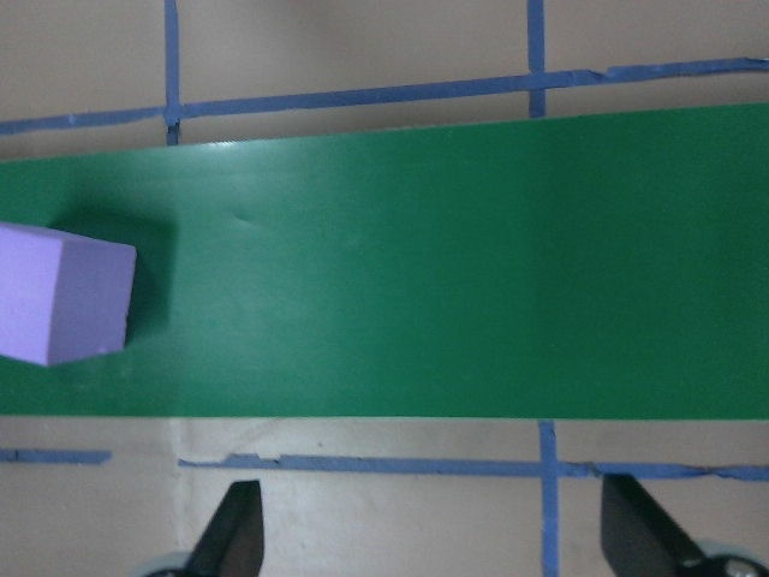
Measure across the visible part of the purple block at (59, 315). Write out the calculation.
True size: about 6.5 cm
Edge pixels: (54, 364), (69, 233)
Apparent size = sqrt((69 - 54)^2 + (364 - 233)^2) = 132 px
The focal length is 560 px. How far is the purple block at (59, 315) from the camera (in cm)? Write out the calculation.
Distance = focal length * true size / apparent size = 560 * 6.5 / 132 = 27.6 cm
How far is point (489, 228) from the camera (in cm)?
28.4
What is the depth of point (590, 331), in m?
0.276
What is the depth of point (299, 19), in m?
0.369
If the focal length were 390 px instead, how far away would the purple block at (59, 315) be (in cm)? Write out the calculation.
Distance = focal length * true size / apparent size = 390 * 6.5 / 132 = 19.2 cm
